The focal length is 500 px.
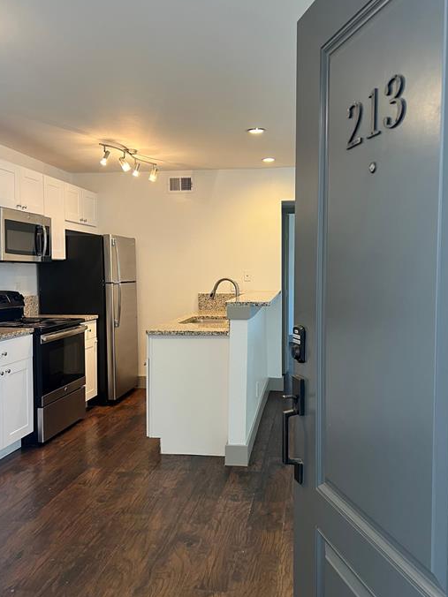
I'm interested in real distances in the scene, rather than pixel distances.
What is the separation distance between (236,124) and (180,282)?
2.25m

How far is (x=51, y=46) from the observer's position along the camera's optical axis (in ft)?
8.31

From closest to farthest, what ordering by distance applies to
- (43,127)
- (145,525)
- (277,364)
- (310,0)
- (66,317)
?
(310,0) → (145,525) → (43,127) → (66,317) → (277,364)

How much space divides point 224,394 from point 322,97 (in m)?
2.78

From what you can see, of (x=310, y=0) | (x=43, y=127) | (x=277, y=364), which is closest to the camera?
(x=310, y=0)

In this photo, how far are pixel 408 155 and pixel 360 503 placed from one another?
0.65 meters

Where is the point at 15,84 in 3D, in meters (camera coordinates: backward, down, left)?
(-3.03, -1.28, 1.25)

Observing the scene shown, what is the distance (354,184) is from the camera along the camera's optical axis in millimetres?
962

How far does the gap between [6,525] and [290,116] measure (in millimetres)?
3218

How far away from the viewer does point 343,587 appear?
102cm

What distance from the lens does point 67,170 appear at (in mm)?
5644

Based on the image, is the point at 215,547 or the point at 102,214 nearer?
the point at 215,547

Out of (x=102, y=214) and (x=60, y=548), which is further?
(x=102, y=214)

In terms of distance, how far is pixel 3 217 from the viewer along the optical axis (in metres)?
3.86

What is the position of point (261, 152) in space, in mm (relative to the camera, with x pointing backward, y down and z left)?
(-4783, -1399, -365)

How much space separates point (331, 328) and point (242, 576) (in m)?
1.65

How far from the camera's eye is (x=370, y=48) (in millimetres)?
913

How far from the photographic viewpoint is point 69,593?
2089mm

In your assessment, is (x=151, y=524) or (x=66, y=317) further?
(x=66, y=317)

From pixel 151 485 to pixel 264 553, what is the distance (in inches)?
40.3

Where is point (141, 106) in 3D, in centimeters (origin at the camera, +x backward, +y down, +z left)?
(-342, -131, 56)

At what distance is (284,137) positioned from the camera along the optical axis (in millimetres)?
4256

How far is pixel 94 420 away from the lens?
4.58m
